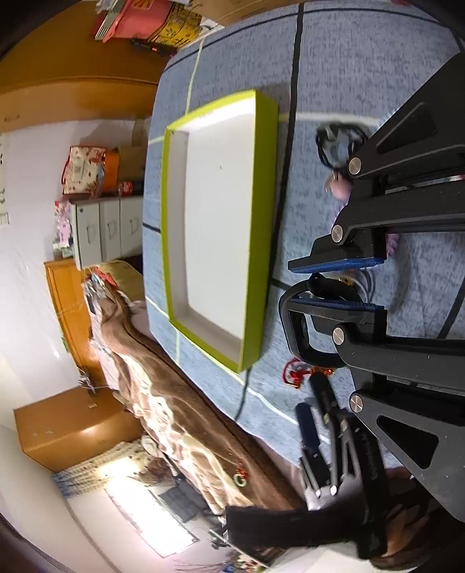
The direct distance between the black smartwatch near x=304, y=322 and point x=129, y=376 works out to 152.5cm.
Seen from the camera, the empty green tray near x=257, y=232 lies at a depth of 17.4cm.
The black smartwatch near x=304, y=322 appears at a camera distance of 13.9cm.
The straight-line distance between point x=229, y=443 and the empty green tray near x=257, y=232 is 56.9cm.
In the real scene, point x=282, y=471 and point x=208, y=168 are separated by 64.6cm, point to point.
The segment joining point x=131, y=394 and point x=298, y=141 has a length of 171.3cm.
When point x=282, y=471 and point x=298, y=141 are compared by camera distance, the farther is point x=282, y=471.
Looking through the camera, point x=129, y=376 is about 129.1cm away.
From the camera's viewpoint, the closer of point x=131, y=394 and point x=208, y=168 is point x=208, y=168.
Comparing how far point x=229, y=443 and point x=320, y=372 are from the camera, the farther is point x=229, y=443.
